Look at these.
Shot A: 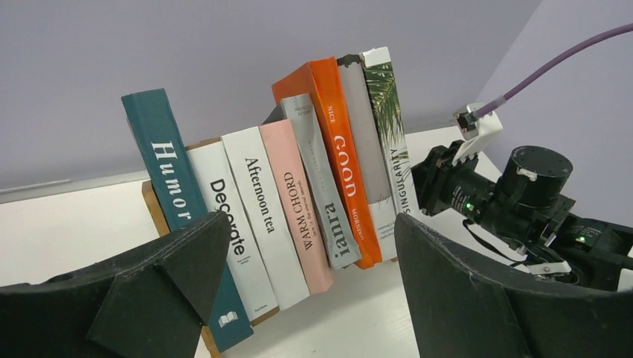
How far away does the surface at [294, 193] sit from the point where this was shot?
Depth: 37.7 cm.

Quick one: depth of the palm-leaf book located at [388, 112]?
Somewhere near 41.2 cm.

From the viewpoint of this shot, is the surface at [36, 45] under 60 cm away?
yes

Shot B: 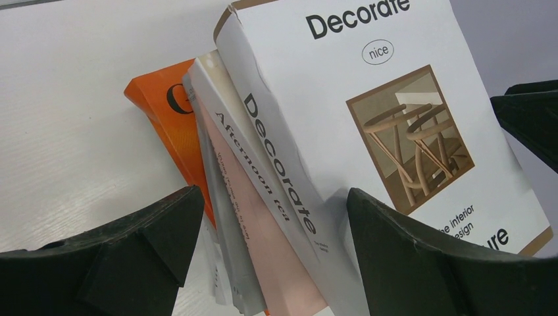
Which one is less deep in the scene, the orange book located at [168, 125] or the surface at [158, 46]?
I'd say the orange book located at [168, 125].

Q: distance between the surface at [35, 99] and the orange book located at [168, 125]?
Around 15.8 cm, point to point.

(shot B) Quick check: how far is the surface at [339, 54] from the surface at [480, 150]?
Estimated: 11.8 cm.

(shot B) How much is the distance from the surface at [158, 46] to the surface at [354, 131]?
I get 32.2 cm.

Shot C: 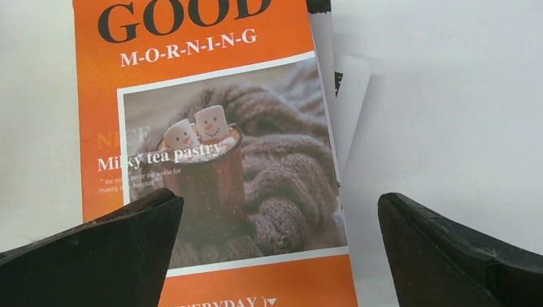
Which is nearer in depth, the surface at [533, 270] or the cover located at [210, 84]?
The surface at [533, 270], by the look of it.

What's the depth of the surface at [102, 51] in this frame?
Estimated at 25.9 cm.

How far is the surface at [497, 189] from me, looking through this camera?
Looks like 32.2 cm.

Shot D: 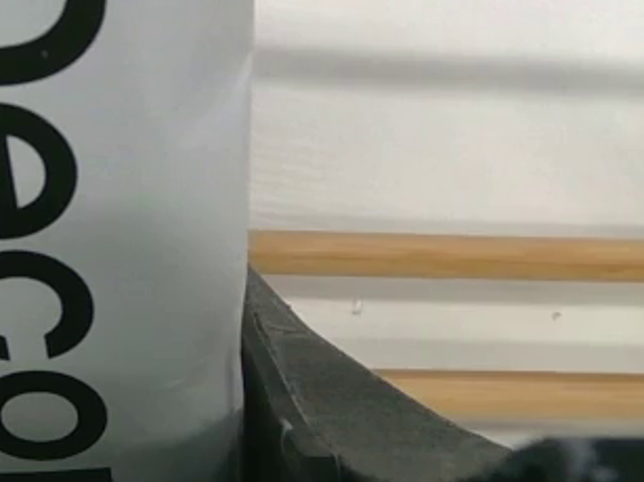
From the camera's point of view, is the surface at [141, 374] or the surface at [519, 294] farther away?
Looks like the surface at [519, 294].

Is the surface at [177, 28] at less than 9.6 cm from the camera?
yes

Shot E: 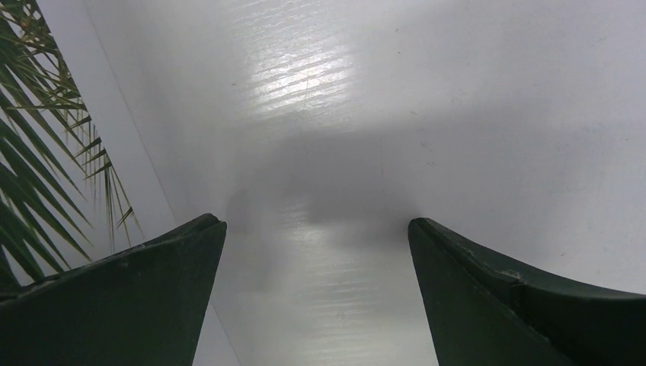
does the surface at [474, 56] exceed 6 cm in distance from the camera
yes

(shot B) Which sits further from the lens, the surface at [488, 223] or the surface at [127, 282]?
Probably the surface at [488, 223].

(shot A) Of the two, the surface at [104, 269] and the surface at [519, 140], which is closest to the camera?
The surface at [104, 269] is closest.

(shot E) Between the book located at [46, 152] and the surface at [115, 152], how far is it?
Straight line: 4.1 cm.

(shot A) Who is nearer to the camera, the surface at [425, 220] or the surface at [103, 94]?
The surface at [103, 94] is closer to the camera.

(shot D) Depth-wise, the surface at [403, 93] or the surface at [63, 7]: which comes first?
The surface at [63, 7] is in front.

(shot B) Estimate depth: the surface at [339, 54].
Looks like 16.7 cm.

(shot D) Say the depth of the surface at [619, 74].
Looks like 36.6 cm.

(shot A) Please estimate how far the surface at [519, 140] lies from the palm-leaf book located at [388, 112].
Close to 57.1 cm.

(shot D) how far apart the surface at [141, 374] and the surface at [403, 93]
It comes to 28.3 cm.

